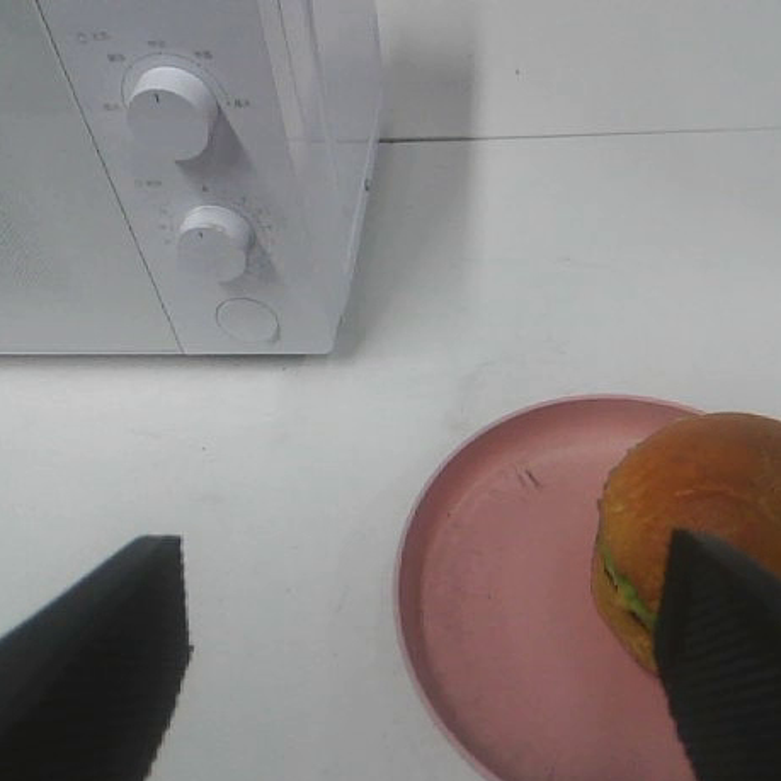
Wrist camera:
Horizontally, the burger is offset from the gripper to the right.
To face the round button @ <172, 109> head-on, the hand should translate 10.1 cm to the left and 4.8 cm up.
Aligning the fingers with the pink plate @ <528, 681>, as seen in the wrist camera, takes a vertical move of 19.7 cm down.
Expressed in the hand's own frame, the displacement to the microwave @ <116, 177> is 14.3 cm to the left, 1.3 cm up and 33.0 cm forward.
